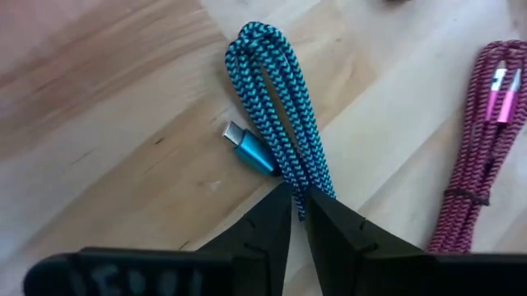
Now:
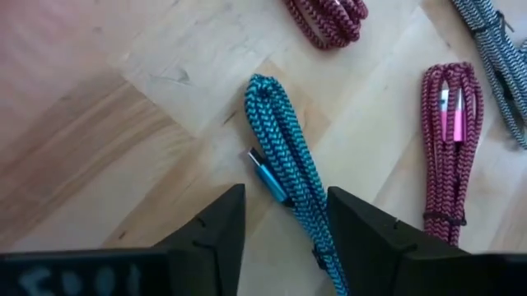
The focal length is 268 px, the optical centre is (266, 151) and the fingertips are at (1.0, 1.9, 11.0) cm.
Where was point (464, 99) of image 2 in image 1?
[521, 79]
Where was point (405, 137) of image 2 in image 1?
[447, 110]
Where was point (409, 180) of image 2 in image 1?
[439, 155]
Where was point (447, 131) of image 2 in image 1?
[493, 111]
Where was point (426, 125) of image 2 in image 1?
[471, 102]
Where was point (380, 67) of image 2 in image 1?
[440, 32]
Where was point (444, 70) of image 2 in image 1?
[506, 47]
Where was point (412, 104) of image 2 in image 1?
[462, 77]
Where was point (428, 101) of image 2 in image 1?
[480, 78]
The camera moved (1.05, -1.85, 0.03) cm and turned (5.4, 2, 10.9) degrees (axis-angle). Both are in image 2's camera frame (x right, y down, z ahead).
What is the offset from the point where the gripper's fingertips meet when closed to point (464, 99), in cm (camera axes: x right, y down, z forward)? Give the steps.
Same point in image 1: (521, 79)
Lens distortion: small
Corrected for the turn = (521, 79) rotated by (-5.4, -2, -10.9) degrees = (483, 64)
Parallax in y = 64 − 99 = -35 px
Pixels from centre = 64 − 151 = -87 px
Depth = (focal length × move down − pixels from centre × move ahead) ÷ parallax = (268 × (-1.85) − (-87) × 0.03) ÷ (-35) = (-495.8 − (-2.61)) ÷ (-35) = -493.19 ÷ (-35) = 14.1 cm
Right of the camera ≈ 10.6 cm
Down from the camera ≈ -2.8 cm
From the fingertips = (right, down, depth) − fingertips = (10.6, -2.8, 14.1) − (1.0, 1.9, 11.0) = (9.6, -4.7, 3.1) cm
Is that point where the fingertips would close? no
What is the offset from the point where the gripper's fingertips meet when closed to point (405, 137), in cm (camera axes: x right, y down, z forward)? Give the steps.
Same point in image 1: (447, 110)
Lens distortion: small
Corrected for the turn = (447, 110) rotated by (-5.4, -2, -10.9) degrees = (423, 105)
Parallax in y = 105 − 137 = -32 px
Pixels from centre = 105 − 151 = -46 px
Depth = (focal length × move down − pixels from centre × move ahead) ÷ parallax = (268 × (-1.85) − (-46) × 0.03) ÷ (-32) = (-495.8 − (-1.38)) ÷ (-32) = -494.42 ÷ (-32) = 15.5 cm
Right of the camera = (x − centre x) × depth ÷ focal length = (405 − 266) × 15.5 ÷ 268 = 8.0 cm
Down from the camera = (y − centre y) × depth ÷ focal length = (137 − 151) × 15.5 ÷ 268 = -0.8 cm
From the fingertips = (right, down, depth) − fingertips = (8.0, -0.8, 15.5) − (1.0, 1.9, 11.0) = (7.0, -2.7, 4.5) cm
Is that point where the fingertips would close? no
